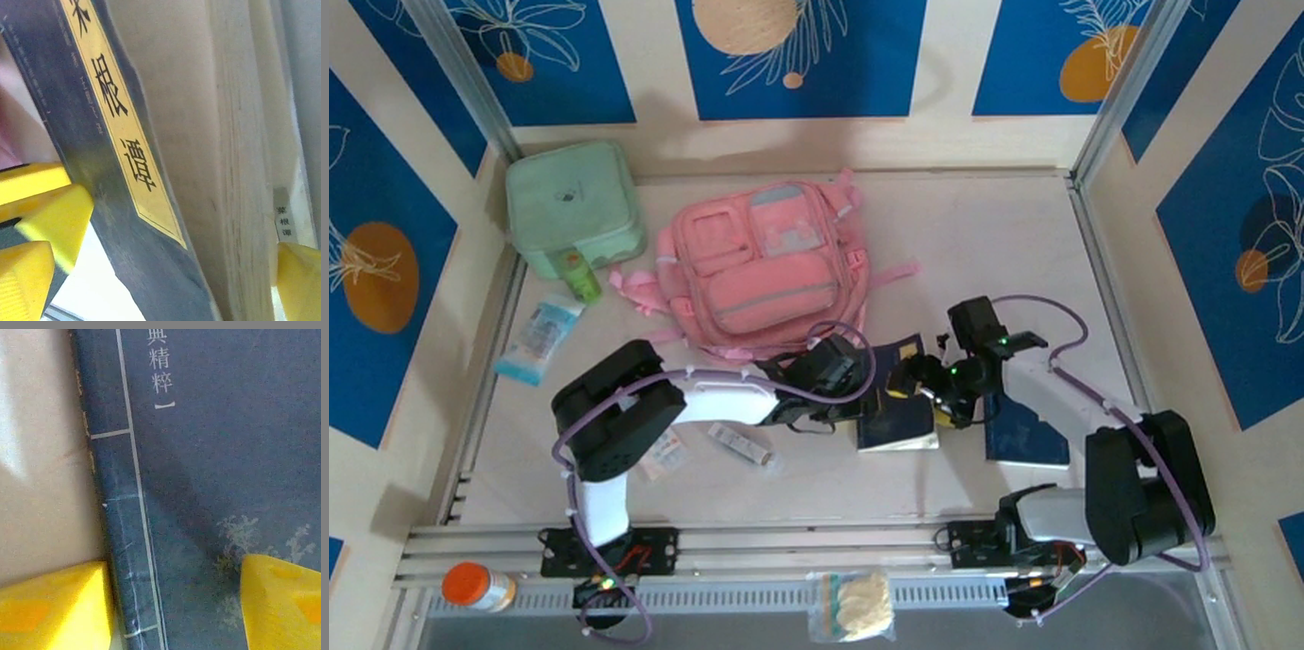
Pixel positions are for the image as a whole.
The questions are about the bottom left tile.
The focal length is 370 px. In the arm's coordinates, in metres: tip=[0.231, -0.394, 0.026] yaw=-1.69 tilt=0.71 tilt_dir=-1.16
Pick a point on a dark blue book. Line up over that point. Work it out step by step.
Dark blue book: at (261, 399)
Spot straight below the gripper: (172, 574)
Offset right in the image ≈ 0.018 m
Offset up in the image ≈ 0.043 m
Image right, in the arm's axes = (cos(yaw), sin(yaw)) = (cos(-1.69), sin(-1.69)) = (-0.119, -0.993)
Image up, in the arm's axes = (-sin(yaw), cos(yaw)) = (0.993, -0.119)
Move = offset right × image right + offset up × image up = 0.018 × (-0.119, -0.993) + 0.043 × (0.993, -0.119) = (0.041, -0.023) m
Target = tip + move = (0.231, -0.394) + (0.041, -0.023) = (0.272, -0.417) m
Distance to move = √(0.041² + (-0.023)²) = 0.047 m
Lined up already (within 0.02 m)? 0.047 ≥ 0.02, so no
